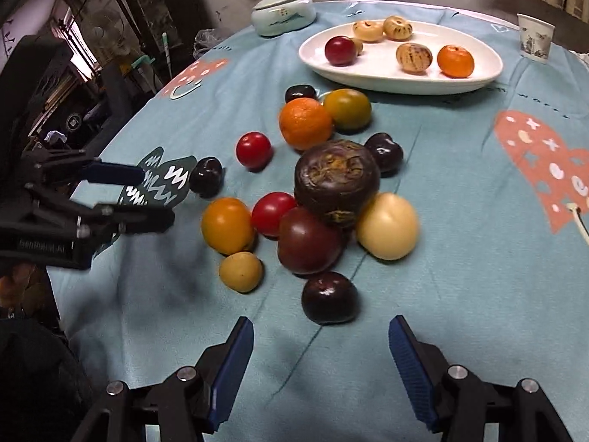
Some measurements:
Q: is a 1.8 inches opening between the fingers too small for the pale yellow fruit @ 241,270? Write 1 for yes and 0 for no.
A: 0
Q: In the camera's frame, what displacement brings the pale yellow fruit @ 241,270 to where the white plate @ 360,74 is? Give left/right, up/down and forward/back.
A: 3.3 inches to the right; 6.7 inches up; 1.5 inches forward.
